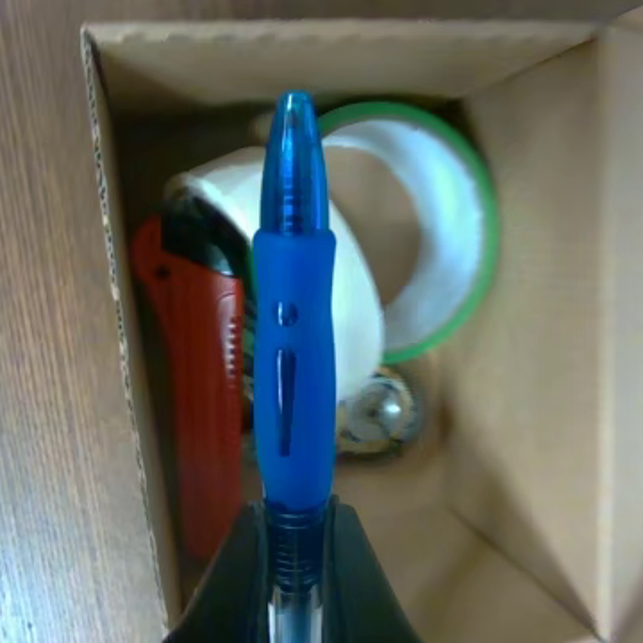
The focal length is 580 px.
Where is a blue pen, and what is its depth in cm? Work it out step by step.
Position in the image: (293, 243)
Edge pixels: (254, 366), (333, 366)
Span in the image = 333 - 254 = 79 px
Actual span ~ 1.2 cm
Distance = focal length * actual span / span in the image = 580 * 1.2 / 79 = 8.8 cm
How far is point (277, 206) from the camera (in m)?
0.08
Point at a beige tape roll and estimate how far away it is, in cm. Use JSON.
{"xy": [222, 181], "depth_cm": 16.6}
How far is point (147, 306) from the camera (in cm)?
20.2
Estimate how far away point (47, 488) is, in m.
0.23
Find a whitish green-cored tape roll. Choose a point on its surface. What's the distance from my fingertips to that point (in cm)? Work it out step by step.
Where the fingertips would meet: pixel (297, 532), depth ~ 9.5 cm
Whitish green-cored tape roll: pixel (429, 154), depth ~ 21.9 cm
Forward = object depth - fingertip depth = 21.9 - 9.5 = 12.4 cm
Right of the fingertips ~ 5.0 cm
Down from the fingertips ~ -9.7 cm
Total distance = sqrt(forward**2 + right**2 + down**2) = sqrt(12.4**2 + 5.0**2 + (-9.7)**2) = 16.5 cm
